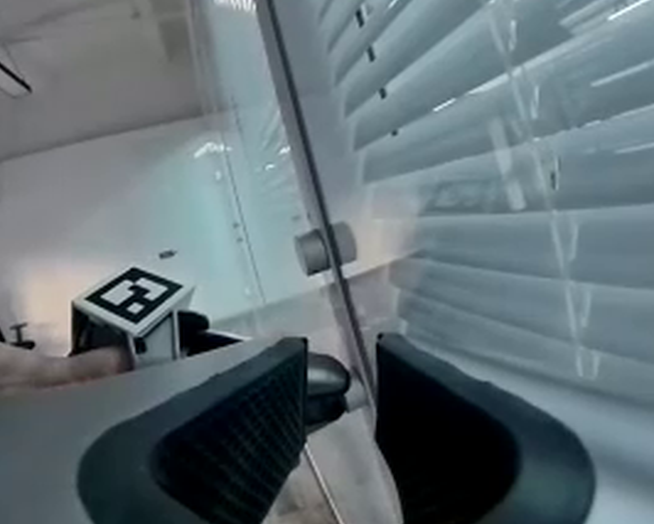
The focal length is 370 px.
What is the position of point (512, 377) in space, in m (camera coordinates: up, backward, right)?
(-0.056, -0.164, 0.083)

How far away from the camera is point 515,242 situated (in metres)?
0.14

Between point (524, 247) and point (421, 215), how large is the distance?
0.212 ft

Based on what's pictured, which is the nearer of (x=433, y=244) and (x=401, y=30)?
(x=401, y=30)

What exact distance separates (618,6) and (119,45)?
425.0cm

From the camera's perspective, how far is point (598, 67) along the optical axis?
0.258 ft

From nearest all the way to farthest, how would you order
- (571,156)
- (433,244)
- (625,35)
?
(625,35), (571,156), (433,244)

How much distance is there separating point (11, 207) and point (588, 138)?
498.9 centimetres

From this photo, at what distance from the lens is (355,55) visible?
7.61 inches

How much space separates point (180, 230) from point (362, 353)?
4194 millimetres

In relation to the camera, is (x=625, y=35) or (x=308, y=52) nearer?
(x=625, y=35)

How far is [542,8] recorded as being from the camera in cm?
8.4

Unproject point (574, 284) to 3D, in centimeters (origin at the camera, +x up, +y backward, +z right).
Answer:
(-1.2, -11.7, 8.4)

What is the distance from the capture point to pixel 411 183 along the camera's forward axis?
0.19 m

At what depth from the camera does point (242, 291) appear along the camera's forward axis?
4391 mm

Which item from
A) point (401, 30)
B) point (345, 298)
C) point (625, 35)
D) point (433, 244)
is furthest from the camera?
point (345, 298)

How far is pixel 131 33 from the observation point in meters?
2.92

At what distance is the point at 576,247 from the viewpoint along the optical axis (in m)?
0.11

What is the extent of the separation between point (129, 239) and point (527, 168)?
4.43 meters

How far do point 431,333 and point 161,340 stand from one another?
0.16m

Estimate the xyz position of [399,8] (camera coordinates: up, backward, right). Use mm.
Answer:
(116, -143, 34)

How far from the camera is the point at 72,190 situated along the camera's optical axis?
366.9 cm
